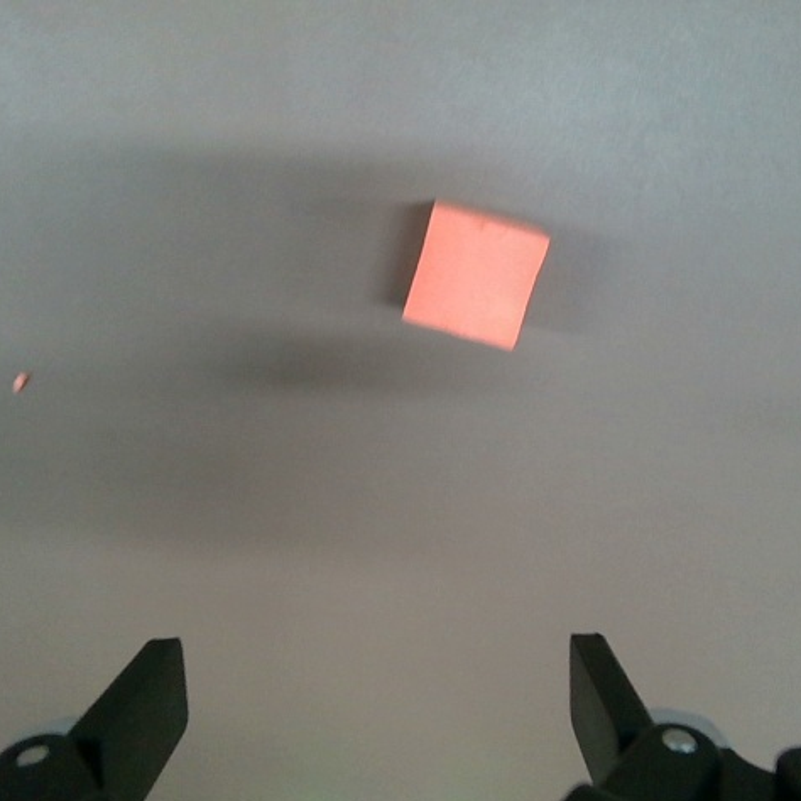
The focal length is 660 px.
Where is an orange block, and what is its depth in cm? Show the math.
Location: (479, 262)
Edge pixels: (459, 335), (493, 216)
Size in the image = √((493 - 459)² + (335 - 216)²) = 124 px
Actual size ≈ 6.4 cm
Depth = focal length × actual size / size in the image = 660 × 6.4 / 124 = 34.1 cm
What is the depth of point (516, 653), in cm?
50.4
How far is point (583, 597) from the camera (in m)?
0.479
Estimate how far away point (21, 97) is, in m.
0.375
